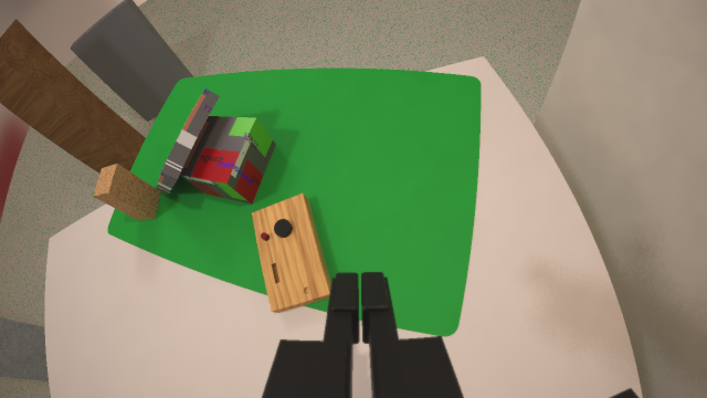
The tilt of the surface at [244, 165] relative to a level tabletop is 90°.
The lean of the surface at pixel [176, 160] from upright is 38°.
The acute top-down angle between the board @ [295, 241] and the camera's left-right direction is 73°.
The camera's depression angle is 64°.
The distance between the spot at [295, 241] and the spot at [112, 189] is 10.1 inches.
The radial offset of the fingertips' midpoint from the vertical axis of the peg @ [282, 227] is 5.7 inches.
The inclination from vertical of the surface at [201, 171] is 89°.
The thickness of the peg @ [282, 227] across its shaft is 0.8 inches.
